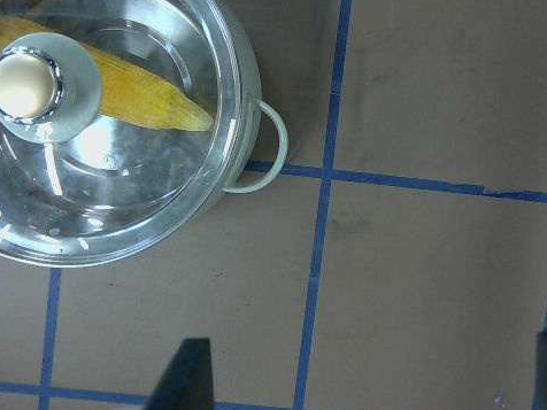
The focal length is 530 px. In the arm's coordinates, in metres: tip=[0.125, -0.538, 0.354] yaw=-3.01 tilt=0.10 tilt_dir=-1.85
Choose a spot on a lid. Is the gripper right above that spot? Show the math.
Lid: pixel (133, 185)
Going straight down, the gripper lands at: (329, 210)
Offset right in the image ~ -0.160 m
Offset up in the image ~ 0.033 m
Image right, in the arm's axes = (cos(yaw), sin(yaw)) = (cos(-3.01), sin(-3.01)) = (-0.991, -0.131)
Image up, in the arm's axes = (-sin(yaw), cos(yaw)) = (0.131, -0.991)
Move = offset right * image right + offset up * image up = -0.160 * (-0.991, -0.131) + 0.033 * (0.131, -0.991) = (0.163, -0.012) m
New position = tip + move = (0.125, -0.538) + (0.163, -0.012) = (0.288, -0.550) m
Length of the move = sqrt(0.163**2 + (-0.012)**2) = 0.163 m
Lined up (within 0.02 m)? 0.163 >= 0.02, so no
